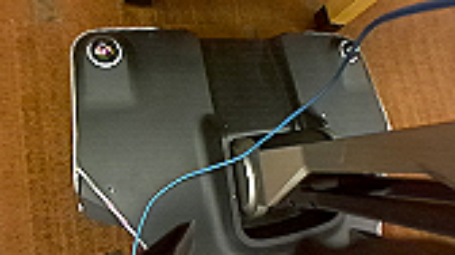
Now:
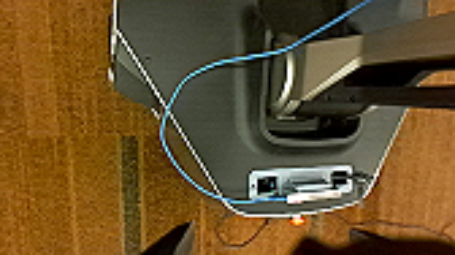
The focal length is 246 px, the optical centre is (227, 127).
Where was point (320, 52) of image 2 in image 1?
[272, 160]
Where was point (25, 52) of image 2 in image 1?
[1, 189]
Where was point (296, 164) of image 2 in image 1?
out of view
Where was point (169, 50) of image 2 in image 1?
[132, 175]
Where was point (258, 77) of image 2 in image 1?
[224, 183]
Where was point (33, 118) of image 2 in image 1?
[9, 254]
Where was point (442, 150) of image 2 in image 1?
hidden
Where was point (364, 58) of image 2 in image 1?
[309, 167]
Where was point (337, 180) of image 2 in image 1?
out of view
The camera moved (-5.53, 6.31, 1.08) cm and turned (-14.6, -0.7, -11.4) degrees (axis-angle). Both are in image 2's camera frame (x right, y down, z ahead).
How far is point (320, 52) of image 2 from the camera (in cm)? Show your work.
Match in image 1: (272, 160)
Lens distortion: small
With the camera's turn undone = (272, 160) rotated by (14.6, 0.7, 11.4) degrees = (274, 106)
Disparity in y = 106 - 52 = 54 px
Pixels from centre = 106 - 127 = -21 px
Depth = (focal length * move down - pixels from centre * move ahead) / disparity = (246 * 6.31 - (-21) * 1.08) / 54 = (1552.26 - (-22.68)) / 54 = 1574.94 / 54 = 29.2 cm
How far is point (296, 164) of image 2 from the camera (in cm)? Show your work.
Match in image 1: out of view, so can't triangulate
Depth by eye ~ 43.4 cm
